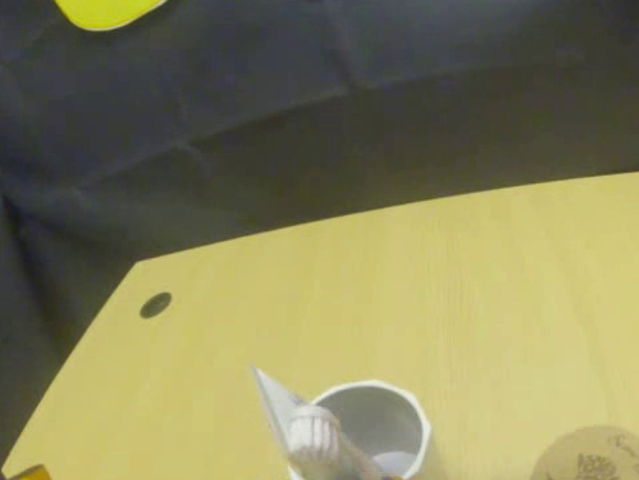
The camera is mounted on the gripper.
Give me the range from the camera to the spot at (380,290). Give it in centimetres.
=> about 46.8 centimetres
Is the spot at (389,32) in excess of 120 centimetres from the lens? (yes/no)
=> no
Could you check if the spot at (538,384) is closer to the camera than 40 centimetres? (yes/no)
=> yes
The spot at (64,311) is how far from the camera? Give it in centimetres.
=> about 87.6 centimetres
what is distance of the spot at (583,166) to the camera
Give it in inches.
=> about 21.2 inches
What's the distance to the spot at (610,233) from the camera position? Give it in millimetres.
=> about 410 millimetres
